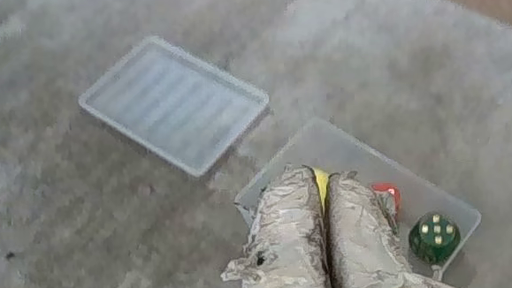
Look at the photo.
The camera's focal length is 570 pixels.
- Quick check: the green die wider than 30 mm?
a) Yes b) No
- a
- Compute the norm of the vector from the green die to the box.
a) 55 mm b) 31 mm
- a
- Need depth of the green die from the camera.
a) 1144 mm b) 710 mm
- b
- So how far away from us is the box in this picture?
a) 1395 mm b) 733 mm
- b
